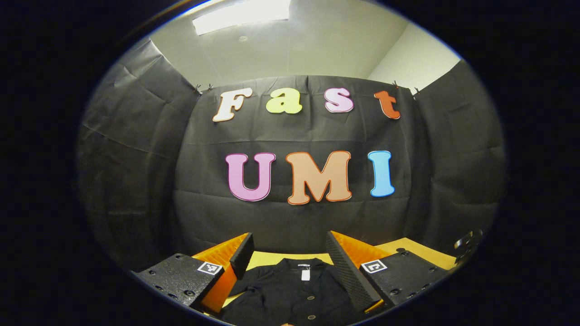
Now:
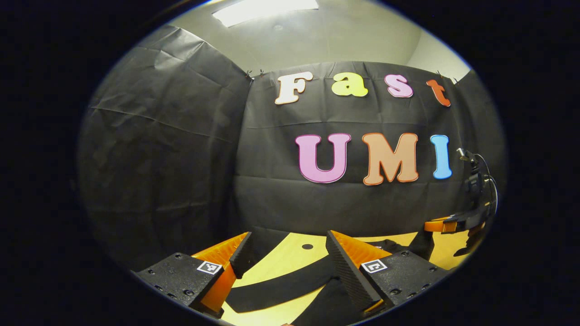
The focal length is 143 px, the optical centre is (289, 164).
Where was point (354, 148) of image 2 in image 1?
[279, 167]
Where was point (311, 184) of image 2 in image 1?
[239, 201]
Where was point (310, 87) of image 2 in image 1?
[246, 104]
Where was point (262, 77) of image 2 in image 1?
[209, 92]
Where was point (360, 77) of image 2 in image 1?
[298, 92]
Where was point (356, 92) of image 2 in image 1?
[289, 109]
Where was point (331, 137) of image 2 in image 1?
[256, 157]
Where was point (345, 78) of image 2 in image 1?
[282, 94]
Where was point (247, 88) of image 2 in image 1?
[193, 103]
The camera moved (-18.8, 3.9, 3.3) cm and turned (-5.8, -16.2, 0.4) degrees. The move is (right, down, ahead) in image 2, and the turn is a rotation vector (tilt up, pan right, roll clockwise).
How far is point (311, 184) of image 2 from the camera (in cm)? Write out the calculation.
Match in image 1: (239, 201)
Lens distortion: too large to triangulate
Depth ≈ 77.3 cm
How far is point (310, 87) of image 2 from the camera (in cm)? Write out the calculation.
Match in image 1: (246, 104)
Lens distortion: too large to triangulate
Depth ≈ 84.1 cm
